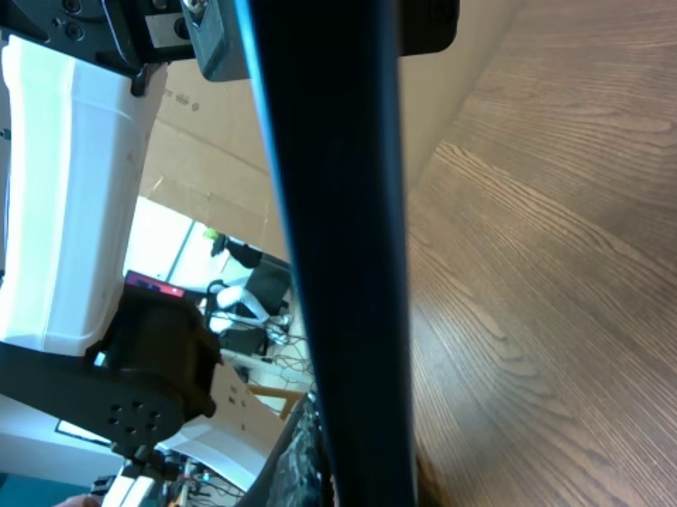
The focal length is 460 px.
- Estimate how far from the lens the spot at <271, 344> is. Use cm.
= 368.1
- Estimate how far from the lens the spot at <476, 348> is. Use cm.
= 58.3
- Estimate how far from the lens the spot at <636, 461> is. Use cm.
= 35.7
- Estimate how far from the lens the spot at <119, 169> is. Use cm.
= 23.8
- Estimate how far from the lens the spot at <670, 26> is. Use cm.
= 50.2
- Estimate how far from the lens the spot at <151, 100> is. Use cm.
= 22.7
